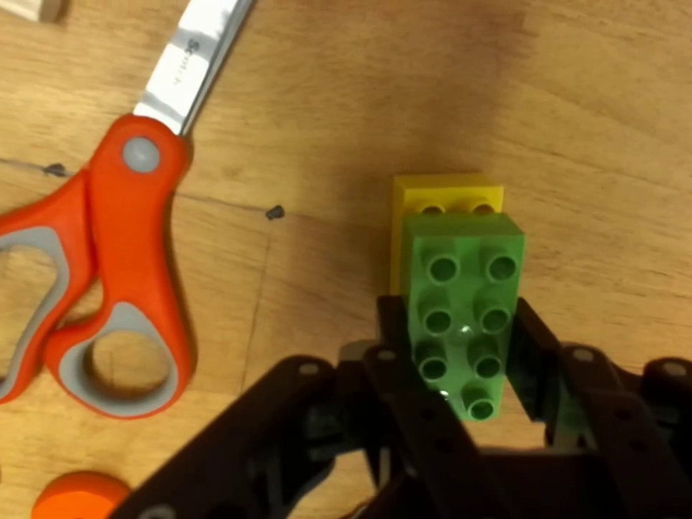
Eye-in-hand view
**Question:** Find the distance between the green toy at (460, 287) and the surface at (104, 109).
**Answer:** My estimate is 4.7 inches.

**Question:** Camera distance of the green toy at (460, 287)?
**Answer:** 5.8 inches.

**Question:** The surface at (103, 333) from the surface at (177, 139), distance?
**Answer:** Around 2.8 inches, point to point.

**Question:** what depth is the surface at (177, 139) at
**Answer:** Looks like 6.3 inches.

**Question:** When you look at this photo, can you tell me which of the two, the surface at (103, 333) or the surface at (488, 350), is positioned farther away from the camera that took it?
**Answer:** That would be the surface at (103, 333).

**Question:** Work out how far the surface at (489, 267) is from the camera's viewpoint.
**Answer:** 5.7 inches, roughly.

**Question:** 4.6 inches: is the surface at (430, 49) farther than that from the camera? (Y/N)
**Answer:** Y

